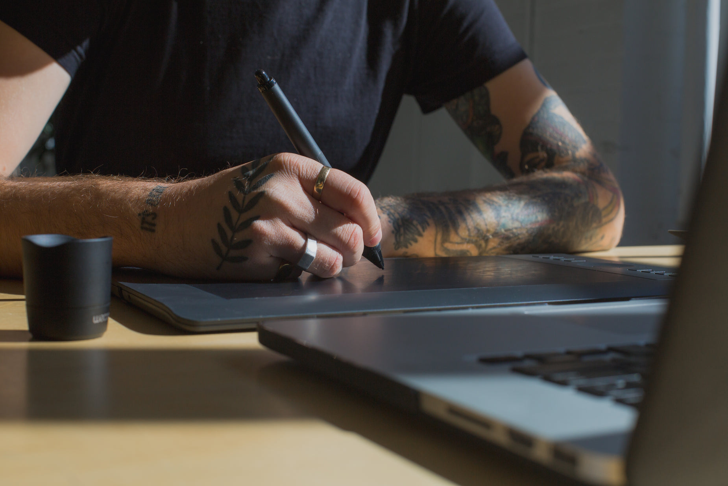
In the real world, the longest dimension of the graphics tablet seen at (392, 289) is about 421 millimetres.
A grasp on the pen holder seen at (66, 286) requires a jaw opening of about 54 millimetres.
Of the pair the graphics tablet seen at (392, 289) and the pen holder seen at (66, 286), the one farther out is the graphics tablet.
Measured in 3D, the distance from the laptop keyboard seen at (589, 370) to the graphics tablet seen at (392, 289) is 289 millimetres.
